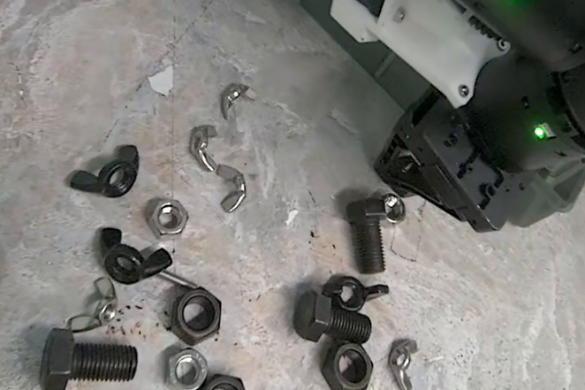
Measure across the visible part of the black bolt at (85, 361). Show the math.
Actual size ≈ 4.2 cm
Opposite edges: (41, 361), (137, 361)
Size in pixels = 137 − 41 = 96 px
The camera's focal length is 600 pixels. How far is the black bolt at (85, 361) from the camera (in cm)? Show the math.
Depth = focal length × actual size ÷ size in pixels = 600 × 4.2 ÷ 96 = 26.2 cm
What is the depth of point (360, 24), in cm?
32.0
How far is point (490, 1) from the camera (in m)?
0.208
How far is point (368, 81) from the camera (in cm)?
43.4
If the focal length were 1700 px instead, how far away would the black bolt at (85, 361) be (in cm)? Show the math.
Depth = focal length × actual size ÷ size in pixels = 1700 × 4.2 ÷ 96 = 74.4 cm
